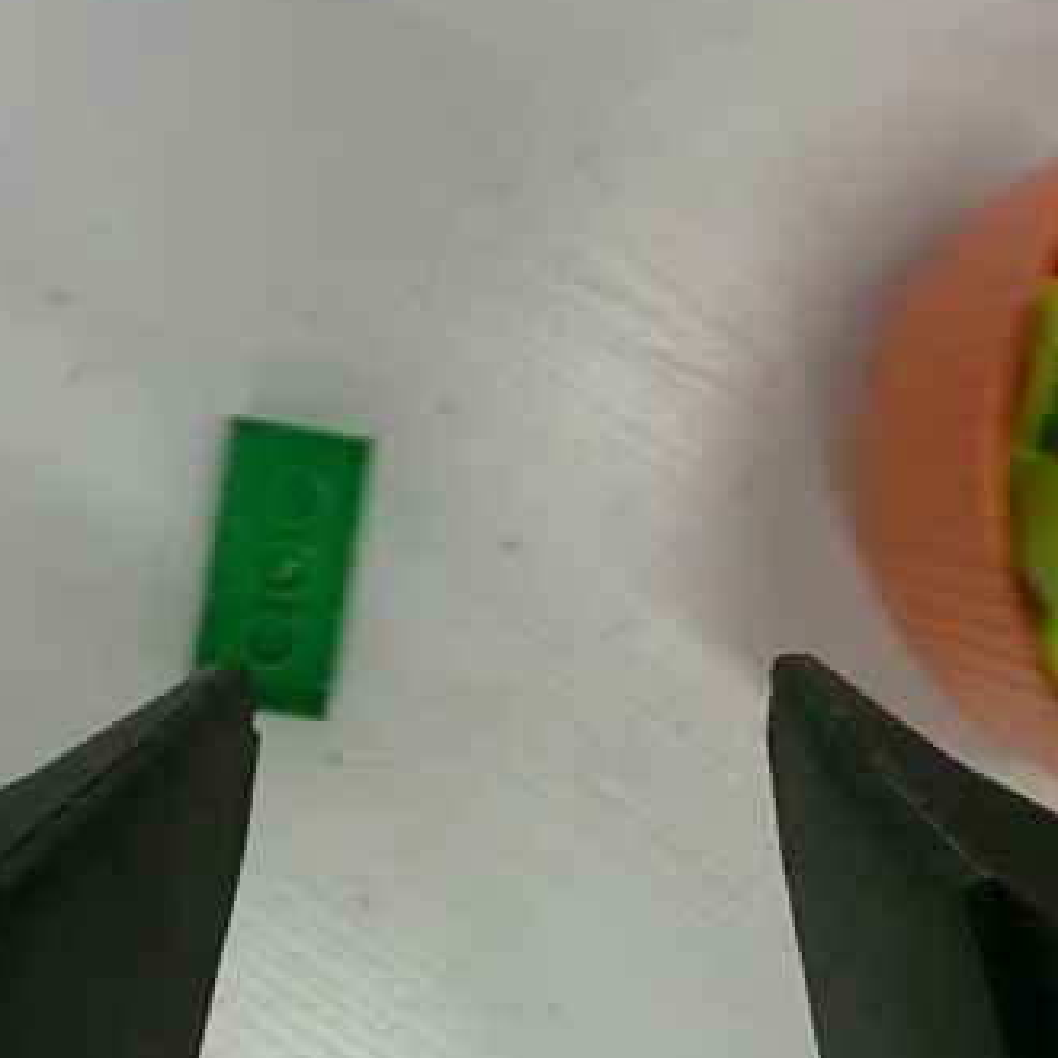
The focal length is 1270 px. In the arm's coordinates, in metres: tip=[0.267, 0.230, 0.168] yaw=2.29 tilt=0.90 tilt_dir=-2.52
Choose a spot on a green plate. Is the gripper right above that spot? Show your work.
Green plate: pixel (286, 562)
Going straight down, the gripper lands at: (466, 625)
Offset right in the image ≈ -0.040 m
Offset up in the image ≈ 0.015 m
Image right, in the arm's axes = (cos(yaw), sin(yaw)) = (cos(2.29), sin(2.29)) = (-0.659, 0.752)
Image up, in the arm's axes = (-sin(yaw), cos(yaw)) = (-0.752, -0.659)
Move = offset right × image right + offset up × image up = -0.040 × (-0.659, 0.752) + 0.015 × (-0.752, -0.659) = (0.015, -0.040) m
New position = tip + move = (0.267, 0.230) + (0.015, -0.040) = (0.282, 0.190) m
Distance to move = √(0.015² + (-0.040)²) = 0.043 m
Lined up (within 0.02 m)? 0.043 ≥ 0.02, so no
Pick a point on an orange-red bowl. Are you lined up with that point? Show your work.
Orange-red bowl: pixel (934, 453)
Going straight down, the gripper lands at: (466, 625)
Offset right in the image ≈ 0.083 m
Offset up in the image ≈ 0.032 m
Image right, in the arm's axes = (cos(yaw), sin(yaw)) = (cos(2.29), sin(2.29)) = (-0.659, 0.752)
Image up, in the arm's axes = (-sin(yaw), cos(yaw)) = (-0.752, -0.659)
Move = offset right × image right + offset up × image up = 0.083 × (-0.659, 0.752) + 0.032 × (-0.752, -0.659) = (-0.079, 0.041) m
New position = tip + move = (0.267, 0.230) + (-0.079, 0.041) = (0.188, 0.271) m
Distance to move = √((-0.079)² + 0.041²) = 0.089 m
Lined up (within 0.02 m)? 0.089 ≥ 0.02, so no
